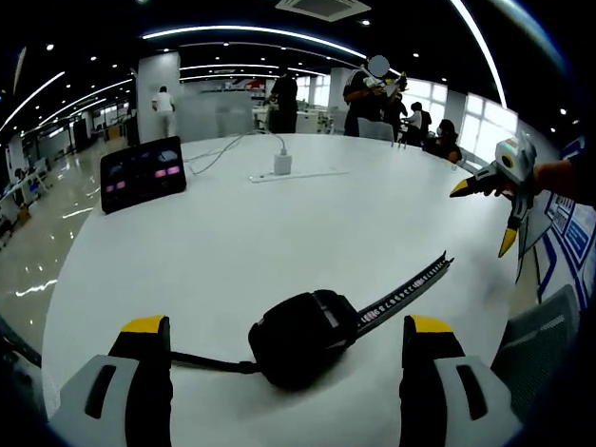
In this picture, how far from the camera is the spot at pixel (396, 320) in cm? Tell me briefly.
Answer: That's 20.7 cm.
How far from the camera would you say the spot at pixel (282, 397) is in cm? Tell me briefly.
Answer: The spot at pixel (282, 397) sits about 12.9 cm away.
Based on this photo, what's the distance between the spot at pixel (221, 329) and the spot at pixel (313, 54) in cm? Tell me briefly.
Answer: That's roughly 602.1 cm.
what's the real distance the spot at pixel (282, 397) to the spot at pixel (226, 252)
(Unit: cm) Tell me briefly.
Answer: 20.8 cm or so.
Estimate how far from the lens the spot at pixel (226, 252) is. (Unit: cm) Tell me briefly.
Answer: Depth: 27.8 cm.
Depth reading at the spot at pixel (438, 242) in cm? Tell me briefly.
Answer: Depth: 35.1 cm.
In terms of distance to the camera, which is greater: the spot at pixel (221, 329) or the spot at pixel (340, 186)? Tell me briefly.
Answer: It's the spot at pixel (340, 186).
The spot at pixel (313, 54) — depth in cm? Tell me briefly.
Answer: Estimated at 397.7 cm.
